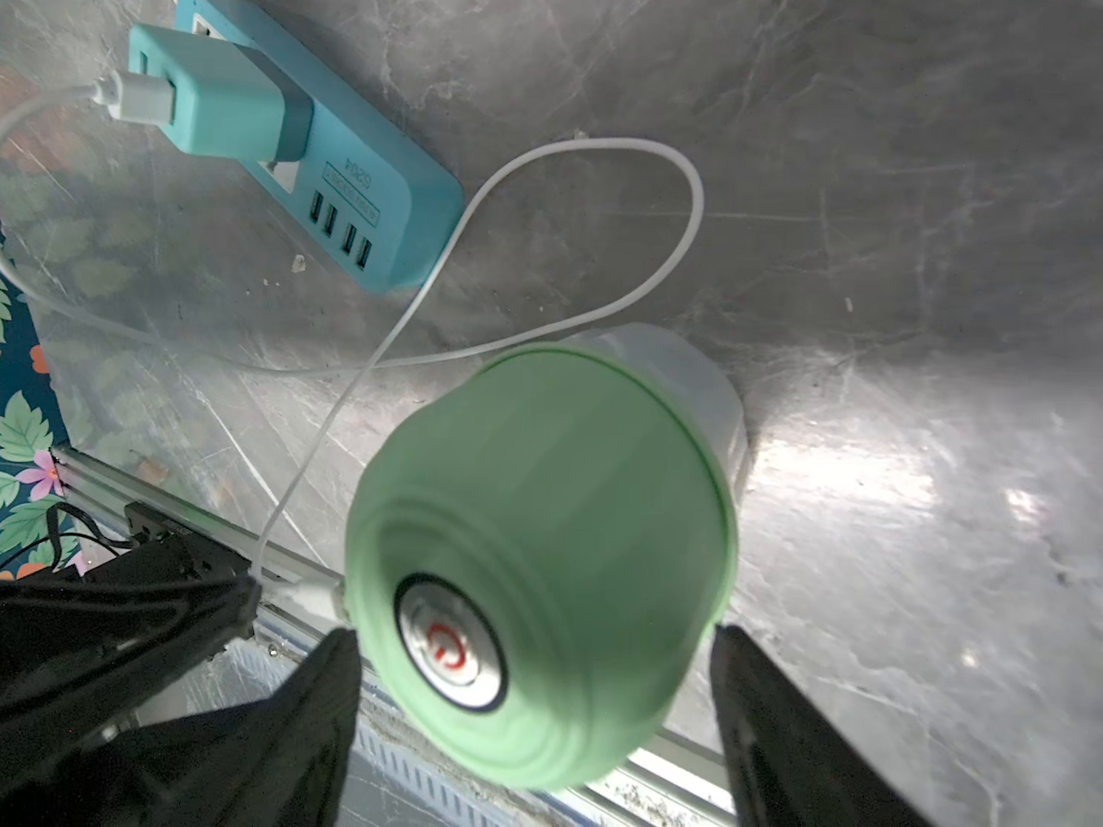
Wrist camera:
If the hand sits mid-frame, which side of it, right or left, has less room to spare because of the teal adapter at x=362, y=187?

left

If the teal adapter were pushed to the right in the image, would it end up nearer the photo's centre?

yes

